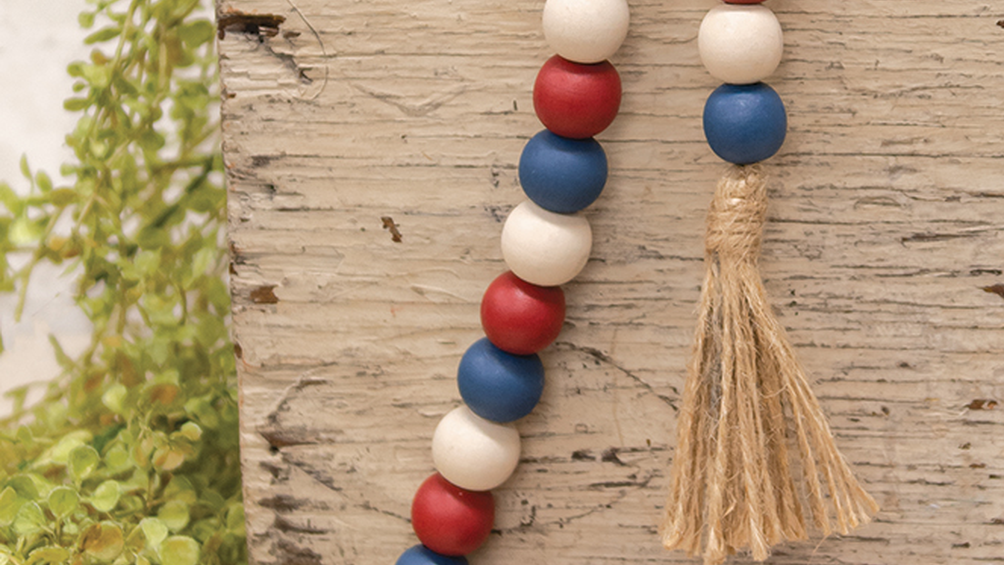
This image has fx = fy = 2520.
Prompt: Please estimate the real-world length of the jute tassel at (750, 408), taking its longest visible dimension. Measure in inches.
Response: around 3.5 inches

